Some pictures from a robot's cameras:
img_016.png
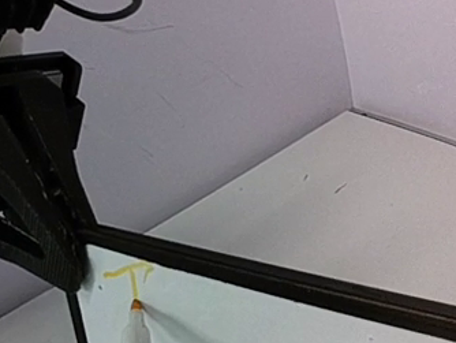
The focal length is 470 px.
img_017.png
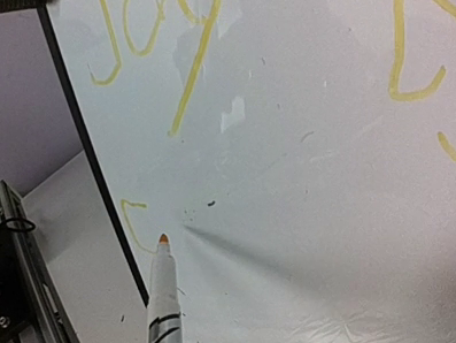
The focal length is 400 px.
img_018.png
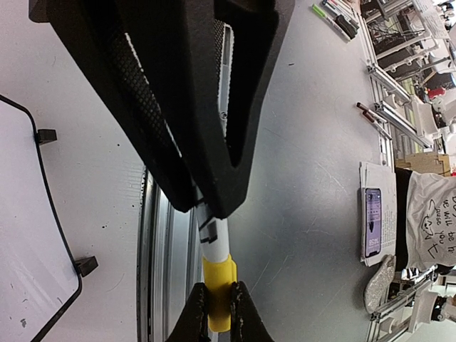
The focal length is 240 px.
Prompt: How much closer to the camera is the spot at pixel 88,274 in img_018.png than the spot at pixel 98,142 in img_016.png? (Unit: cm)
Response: 38.0 centimetres

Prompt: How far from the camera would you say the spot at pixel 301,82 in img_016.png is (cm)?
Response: 78.9 centimetres

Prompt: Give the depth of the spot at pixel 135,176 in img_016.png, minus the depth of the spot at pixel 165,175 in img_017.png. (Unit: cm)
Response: 52.9 centimetres

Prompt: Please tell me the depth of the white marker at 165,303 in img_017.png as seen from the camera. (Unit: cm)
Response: 10.8 centimetres

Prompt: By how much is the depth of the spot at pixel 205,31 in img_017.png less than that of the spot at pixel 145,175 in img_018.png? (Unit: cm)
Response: 19.0 centimetres

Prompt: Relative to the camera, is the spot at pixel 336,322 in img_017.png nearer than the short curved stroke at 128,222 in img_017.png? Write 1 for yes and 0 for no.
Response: 1

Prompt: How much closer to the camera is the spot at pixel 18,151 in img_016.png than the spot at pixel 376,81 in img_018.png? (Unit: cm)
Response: 41.6 centimetres

